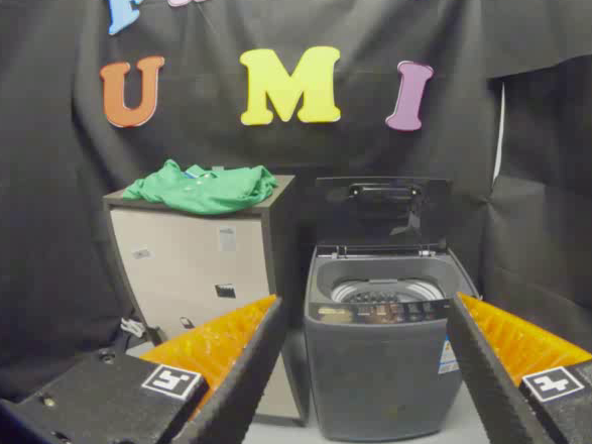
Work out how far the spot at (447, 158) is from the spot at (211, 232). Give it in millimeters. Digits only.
924

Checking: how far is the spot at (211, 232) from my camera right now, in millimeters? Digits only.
593

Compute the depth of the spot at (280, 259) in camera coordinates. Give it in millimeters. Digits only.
680

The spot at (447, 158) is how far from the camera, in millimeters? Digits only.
1096

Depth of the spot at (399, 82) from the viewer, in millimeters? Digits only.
1032

